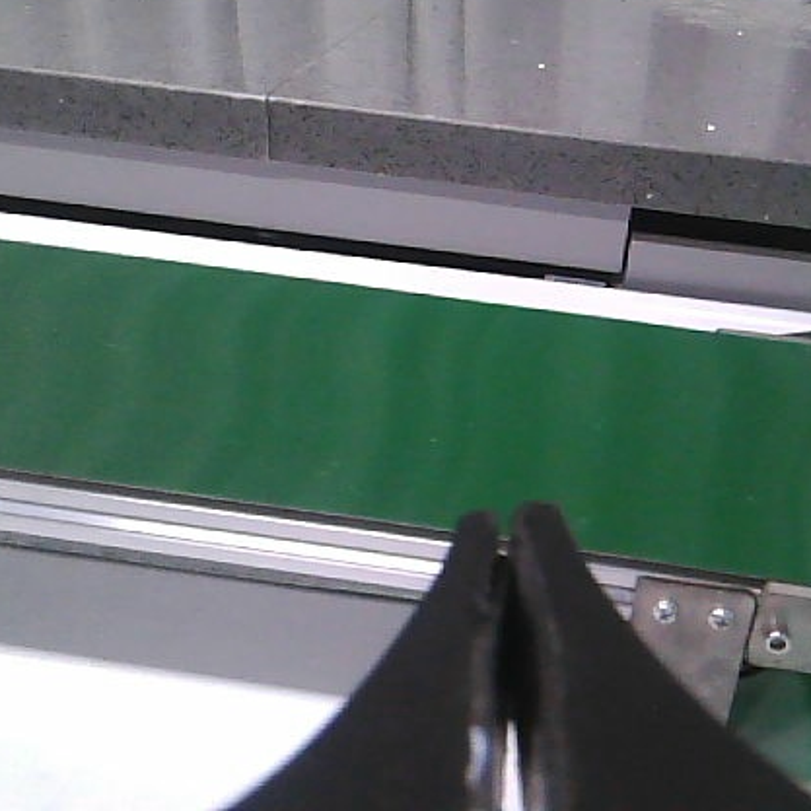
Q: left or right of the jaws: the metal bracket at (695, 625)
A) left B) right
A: B
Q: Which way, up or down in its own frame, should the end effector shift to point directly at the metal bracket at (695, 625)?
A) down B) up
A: A
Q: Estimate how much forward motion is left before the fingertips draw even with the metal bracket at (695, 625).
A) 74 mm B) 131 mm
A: B
